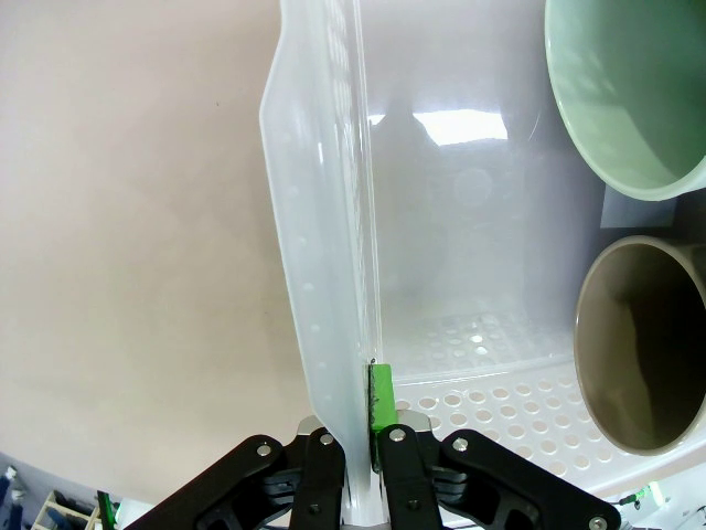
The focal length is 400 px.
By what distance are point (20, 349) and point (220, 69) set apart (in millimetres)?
241

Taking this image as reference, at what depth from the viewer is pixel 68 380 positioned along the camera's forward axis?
21.9 centimetres

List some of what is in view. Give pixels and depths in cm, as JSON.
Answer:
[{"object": "mint cup", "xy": [623, 93], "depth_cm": 14.0}]

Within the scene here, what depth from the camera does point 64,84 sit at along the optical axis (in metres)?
0.14

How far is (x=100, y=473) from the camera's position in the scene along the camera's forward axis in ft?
0.90

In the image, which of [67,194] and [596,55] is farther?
[67,194]

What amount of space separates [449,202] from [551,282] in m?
0.07

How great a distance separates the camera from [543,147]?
0.16 metres

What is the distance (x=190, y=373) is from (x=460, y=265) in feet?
0.51

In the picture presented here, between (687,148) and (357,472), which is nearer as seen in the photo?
(357,472)

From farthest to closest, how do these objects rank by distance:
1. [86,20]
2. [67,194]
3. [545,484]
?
[67,194]
[86,20]
[545,484]

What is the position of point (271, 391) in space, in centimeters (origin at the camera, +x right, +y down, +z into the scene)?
(-4.4, 6.7, 21.0)

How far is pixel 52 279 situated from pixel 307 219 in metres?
0.20

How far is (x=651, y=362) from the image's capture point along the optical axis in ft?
0.56

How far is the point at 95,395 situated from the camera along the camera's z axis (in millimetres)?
223

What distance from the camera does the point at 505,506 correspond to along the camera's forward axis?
81 millimetres

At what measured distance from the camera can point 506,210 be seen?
6.82 inches

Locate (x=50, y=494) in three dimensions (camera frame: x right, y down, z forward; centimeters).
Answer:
(-257.2, 189.9, 228.3)
